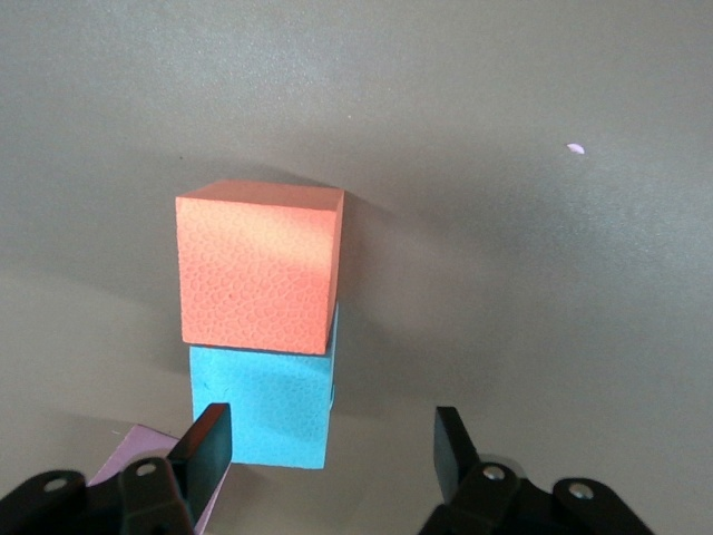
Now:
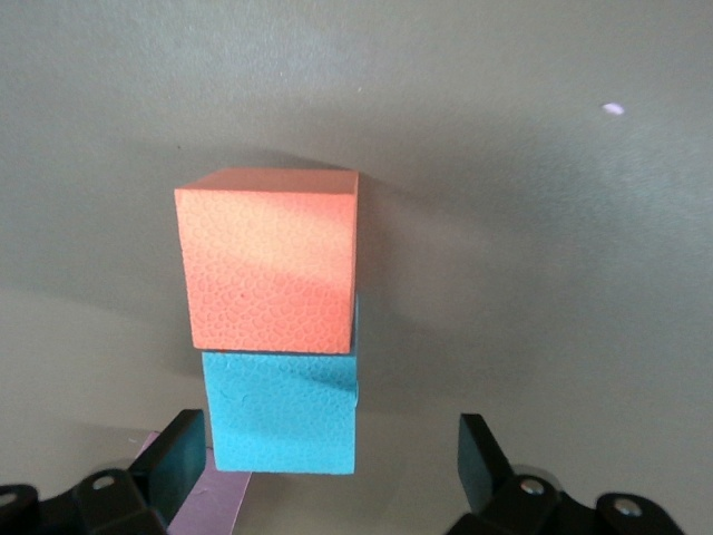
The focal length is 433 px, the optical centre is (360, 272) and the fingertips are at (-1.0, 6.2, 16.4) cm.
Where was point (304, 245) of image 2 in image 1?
[289, 254]
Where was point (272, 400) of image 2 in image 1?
[251, 394]
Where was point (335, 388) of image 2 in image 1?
[310, 386]
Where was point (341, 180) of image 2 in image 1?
[328, 197]
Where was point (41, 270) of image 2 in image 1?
[43, 263]
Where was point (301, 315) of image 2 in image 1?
[282, 317]
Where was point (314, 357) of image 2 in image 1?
[293, 356]
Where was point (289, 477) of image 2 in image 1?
[263, 472]
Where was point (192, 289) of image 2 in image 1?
[185, 287]
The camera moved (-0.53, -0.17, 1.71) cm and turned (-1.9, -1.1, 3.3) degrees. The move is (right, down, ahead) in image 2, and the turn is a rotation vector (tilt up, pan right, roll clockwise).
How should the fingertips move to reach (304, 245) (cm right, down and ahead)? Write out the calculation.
In image 1: (289, 254)
Lens distortion: small
Corrected for the turn = (289, 254) rotated by (1.9, 1.1, -3.3) degrees = (296, 244)
Disparity in x = 296 - 304 = -8 px, too small to triangulate
Estimated depth ≈ 14.6 cm
Right of the camera = (x - centre x) * depth / focal length = (304 - 360) * 14.6 / 433 = -1.9 cm
Down from the camera = (y - centre y) * depth / focal length = (245 - 272) * 14.6 / 433 = -0.9 cm
Offset = (right, down, depth) - fingertips = (-1.9, -0.9, 14.6) - (-1.0, 6.2, 16.4) = (-0.9, -7.1, -1.8) cm
Between the fingers? no
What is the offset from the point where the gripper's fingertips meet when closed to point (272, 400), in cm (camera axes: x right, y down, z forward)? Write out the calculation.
In image 1: (251, 394)
Lens distortion: small
Corrected for the turn = (251, 394) rotated by (1.9, 1.1, -3.3) degrees = (267, 384)
Disparity in y = 384 - 400 = -16 px
Pixels from centre = 384 - 272 = 112 px
Depth = (focal length * move down - pixels from centre * move ahead) / disparity = (433 * (-0.17) - 112 * 1.71) / (-16) = (-73.61 - 191.52) / (-16) = -265.13 / (-16) = 16.6 cm
Right of the camera = (x - centre x) * depth / focal length = (272 - 360) * 16.6 / 433 = -3.4 cm
Down from the camera = (y - centre y) * depth / focal length = (400 - 272) * 16.6 / 433 = 4.9 cm
Offset = (right, down, depth) - fingertips = (-3.4, 4.9, 16.6) - (-1.0, 6.2, 16.4) = (-2.4, -1.3, 0.2) cm
Between the fingers? maybe
